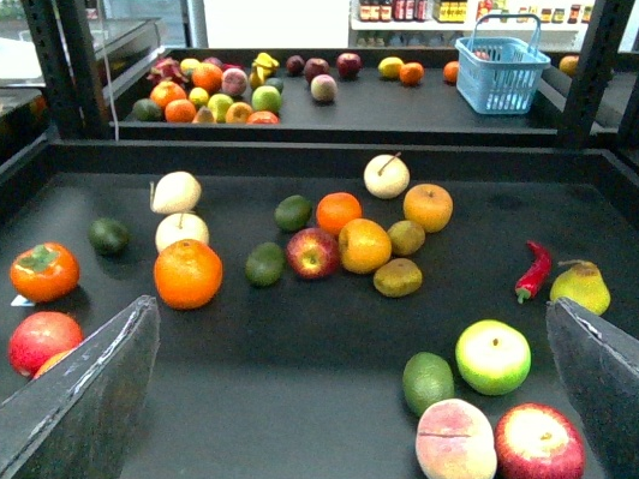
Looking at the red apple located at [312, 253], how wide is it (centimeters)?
Around 7.9 centimeters across.
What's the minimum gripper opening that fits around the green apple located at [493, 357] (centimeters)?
8.4 centimeters, roughly.
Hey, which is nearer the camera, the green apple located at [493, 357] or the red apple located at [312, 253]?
The green apple, it seems.
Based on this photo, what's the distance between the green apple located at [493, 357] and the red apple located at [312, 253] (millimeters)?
It's about 286 millimeters.
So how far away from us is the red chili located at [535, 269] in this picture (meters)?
I'd estimate 0.731 meters.
